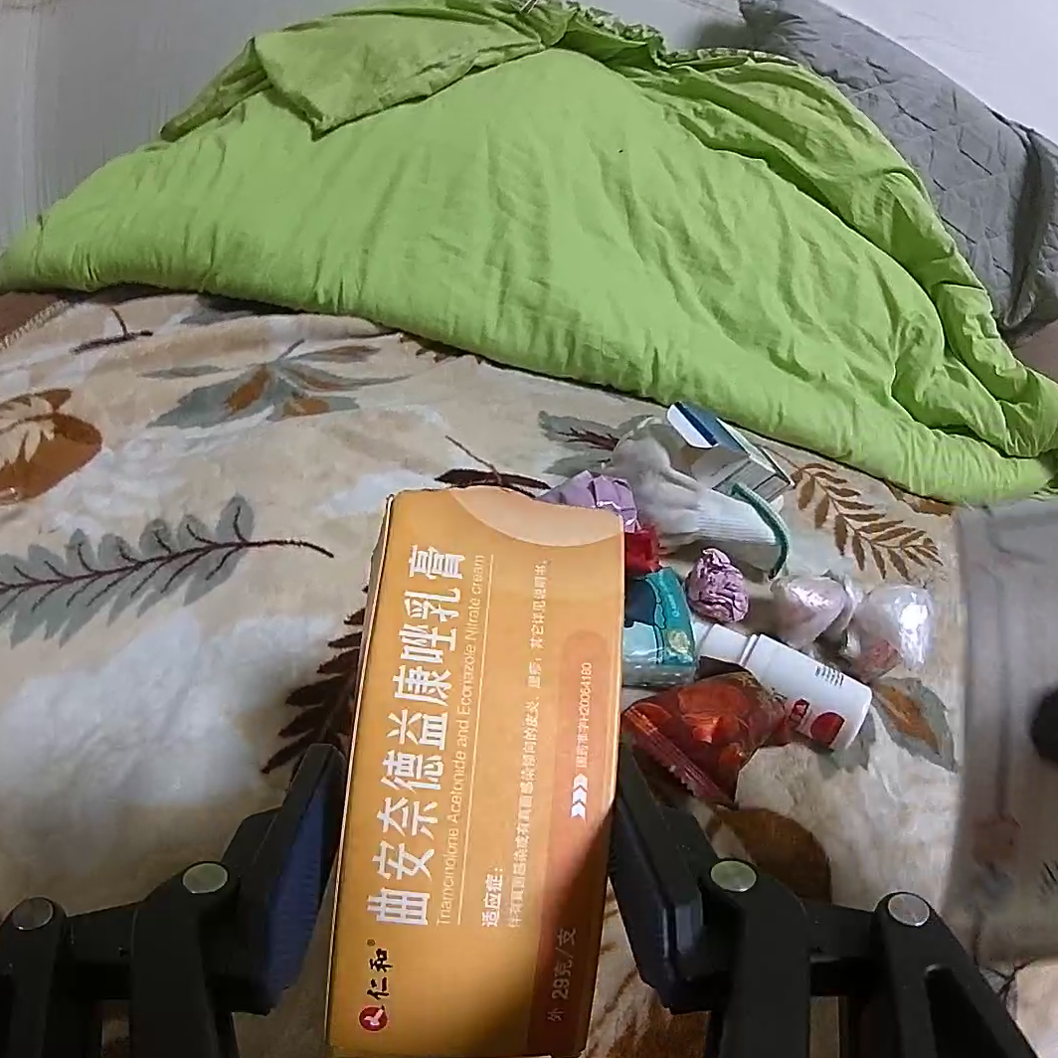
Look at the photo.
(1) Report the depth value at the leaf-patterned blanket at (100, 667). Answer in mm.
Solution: About 189 millimeters
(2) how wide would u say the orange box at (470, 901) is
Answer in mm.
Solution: About 45 millimeters
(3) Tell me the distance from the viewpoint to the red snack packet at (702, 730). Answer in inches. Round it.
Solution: About 8 inches
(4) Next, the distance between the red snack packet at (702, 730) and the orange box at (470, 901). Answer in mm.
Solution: About 127 millimeters
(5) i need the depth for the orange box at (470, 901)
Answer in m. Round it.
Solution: About 0.09 meters
